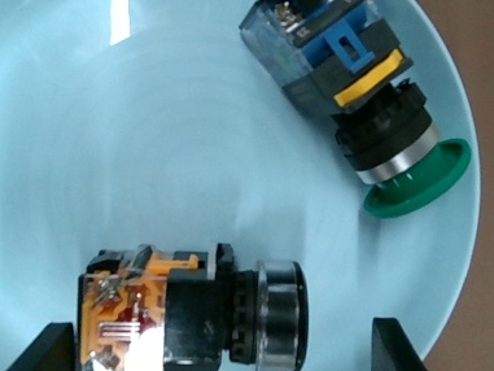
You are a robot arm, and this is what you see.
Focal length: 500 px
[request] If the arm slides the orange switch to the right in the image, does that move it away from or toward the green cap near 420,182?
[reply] Toward.
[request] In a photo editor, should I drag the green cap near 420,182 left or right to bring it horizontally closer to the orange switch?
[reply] Left.
